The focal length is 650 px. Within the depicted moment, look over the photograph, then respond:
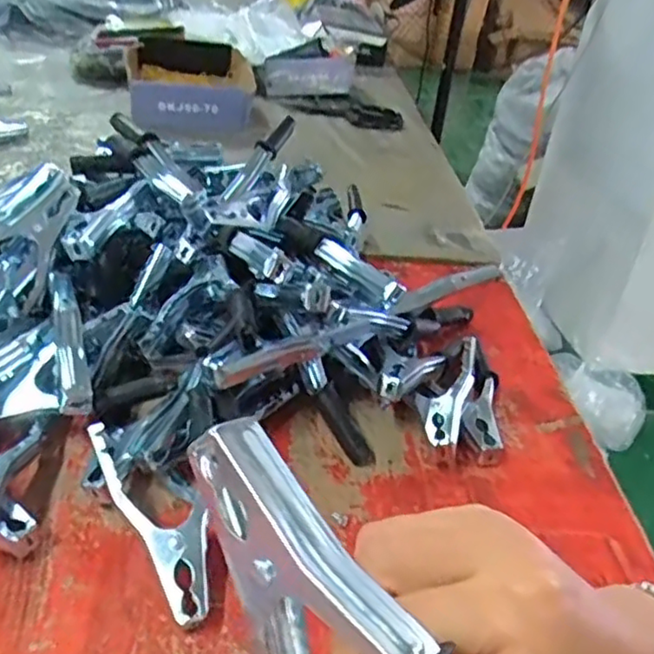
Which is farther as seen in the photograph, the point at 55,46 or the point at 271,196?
the point at 55,46

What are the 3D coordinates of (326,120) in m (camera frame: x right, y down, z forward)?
(-0.001, -0.385, 1.211)

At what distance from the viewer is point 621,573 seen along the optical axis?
1.419ft

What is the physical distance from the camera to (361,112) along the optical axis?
1272mm

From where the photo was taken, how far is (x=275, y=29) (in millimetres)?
1409

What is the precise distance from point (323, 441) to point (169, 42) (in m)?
1.049

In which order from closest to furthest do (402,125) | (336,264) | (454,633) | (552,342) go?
(454,633)
(336,264)
(402,125)
(552,342)

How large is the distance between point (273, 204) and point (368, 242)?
18.0cm

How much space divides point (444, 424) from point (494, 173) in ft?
8.157

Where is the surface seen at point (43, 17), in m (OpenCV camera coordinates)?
(-0.660, -0.721, 1.517)

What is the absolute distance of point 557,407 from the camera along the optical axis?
22.96 inches

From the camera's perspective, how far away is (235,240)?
1.694ft

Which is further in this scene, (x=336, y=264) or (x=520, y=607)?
(x=336, y=264)

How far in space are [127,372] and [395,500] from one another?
232 mm

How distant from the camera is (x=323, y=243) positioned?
23.24 inches

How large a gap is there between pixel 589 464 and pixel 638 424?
1375 mm

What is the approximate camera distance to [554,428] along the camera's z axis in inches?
21.48

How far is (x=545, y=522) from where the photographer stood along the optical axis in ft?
1.520

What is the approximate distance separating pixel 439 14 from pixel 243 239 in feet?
6.303

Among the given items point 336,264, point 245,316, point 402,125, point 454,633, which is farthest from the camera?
point 402,125

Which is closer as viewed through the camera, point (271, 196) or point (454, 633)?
point (454, 633)

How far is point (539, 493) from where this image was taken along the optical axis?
487 mm

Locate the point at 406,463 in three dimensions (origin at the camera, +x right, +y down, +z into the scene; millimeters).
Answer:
(61, 105, 500)
